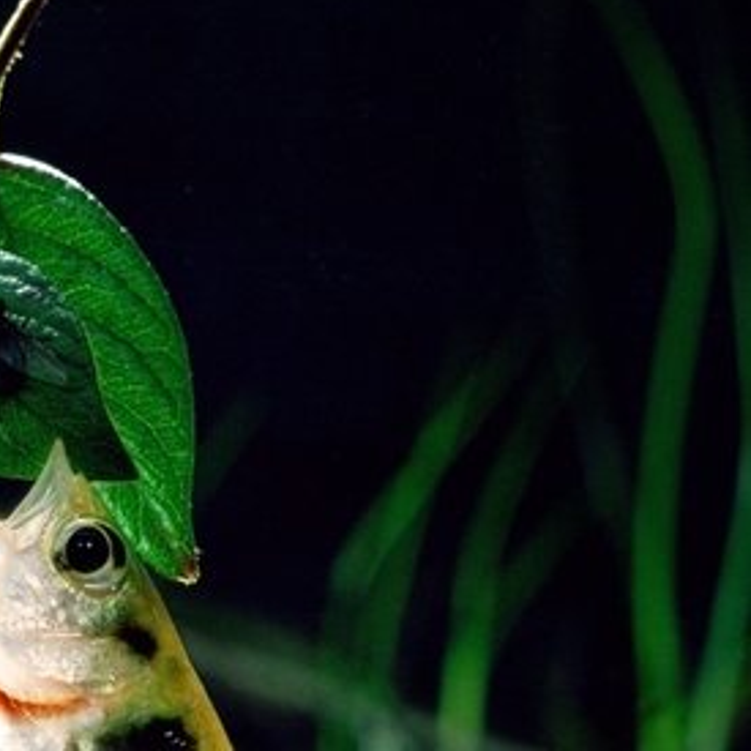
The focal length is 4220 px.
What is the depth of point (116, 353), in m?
0.307
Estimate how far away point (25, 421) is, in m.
0.288
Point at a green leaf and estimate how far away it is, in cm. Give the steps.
Location: (110, 326)
Edge pixels: (17, 157), (192, 572)
Span in the image = √((192 − 17)² + (572 − 157)²) = 450 px
True span ≈ 3.3 cm
Distance from the camera = focal length × true span / span in the image = 4220 × 3.3 / 450 = 30.9 cm
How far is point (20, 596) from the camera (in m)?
0.347
